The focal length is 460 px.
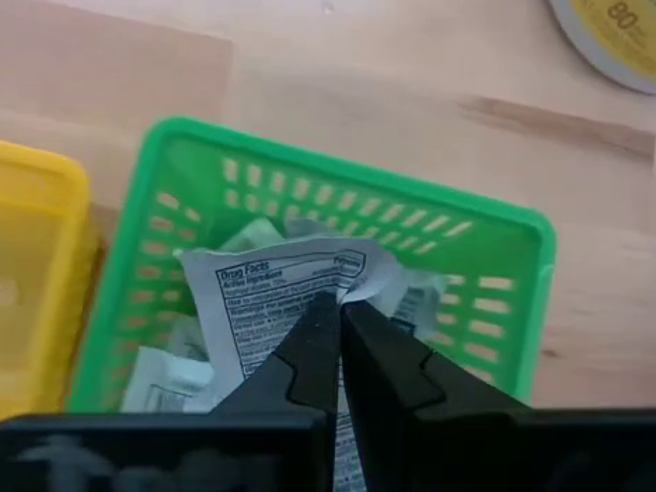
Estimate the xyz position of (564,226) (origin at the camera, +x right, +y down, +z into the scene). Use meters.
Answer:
(0.097, -0.008, 0.193)

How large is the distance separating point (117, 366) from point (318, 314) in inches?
2.45

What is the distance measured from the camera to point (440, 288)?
0.16m

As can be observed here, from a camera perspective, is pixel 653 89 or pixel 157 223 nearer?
pixel 157 223

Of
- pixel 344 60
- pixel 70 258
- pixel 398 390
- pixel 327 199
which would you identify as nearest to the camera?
pixel 398 390

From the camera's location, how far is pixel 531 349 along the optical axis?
12.5 centimetres

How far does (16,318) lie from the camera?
0.16 m

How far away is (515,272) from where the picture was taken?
134 mm

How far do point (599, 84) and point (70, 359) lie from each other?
236 mm

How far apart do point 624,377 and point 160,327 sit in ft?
0.60

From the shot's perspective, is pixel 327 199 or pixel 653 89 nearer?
pixel 327 199

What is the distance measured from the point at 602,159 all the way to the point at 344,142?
111 mm

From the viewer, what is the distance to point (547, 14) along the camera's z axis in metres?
0.20

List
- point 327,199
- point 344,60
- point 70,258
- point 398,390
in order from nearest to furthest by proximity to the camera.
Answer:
1. point 398,390
2. point 70,258
3. point 327,199
4. point 344,60

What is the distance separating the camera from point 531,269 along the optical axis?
0.423 feet

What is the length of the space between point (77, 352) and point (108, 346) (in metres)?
0.06

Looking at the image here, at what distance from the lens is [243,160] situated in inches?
4.88

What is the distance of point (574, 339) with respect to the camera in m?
0.19

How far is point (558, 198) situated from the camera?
7.60 inches

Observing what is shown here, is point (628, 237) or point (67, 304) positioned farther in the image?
point (628, 237)

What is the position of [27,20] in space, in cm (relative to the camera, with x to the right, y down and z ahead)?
(-11.5, -8.7, 16.6)

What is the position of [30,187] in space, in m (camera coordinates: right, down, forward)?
(-0.089, -0.017, 0.130)

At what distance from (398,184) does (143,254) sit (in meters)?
0.07
